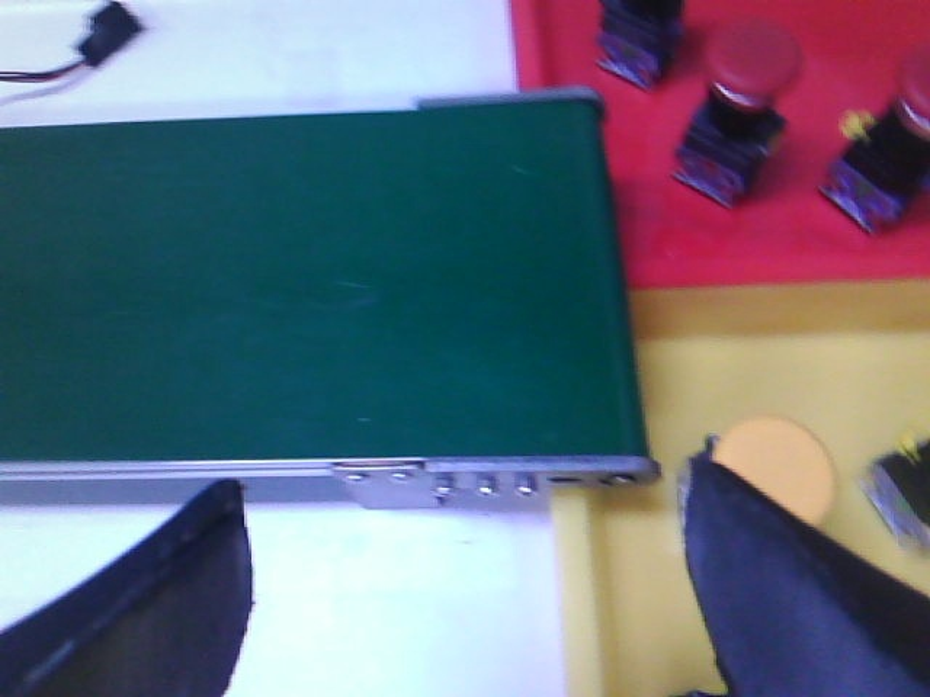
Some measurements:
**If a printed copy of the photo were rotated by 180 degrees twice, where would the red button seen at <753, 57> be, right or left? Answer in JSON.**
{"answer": "right"}

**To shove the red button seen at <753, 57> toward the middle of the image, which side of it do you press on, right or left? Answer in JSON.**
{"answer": "right"}

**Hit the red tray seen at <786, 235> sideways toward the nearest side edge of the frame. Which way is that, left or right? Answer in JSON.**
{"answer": "right"}

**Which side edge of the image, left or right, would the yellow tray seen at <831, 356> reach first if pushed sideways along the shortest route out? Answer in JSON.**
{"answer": "right"}

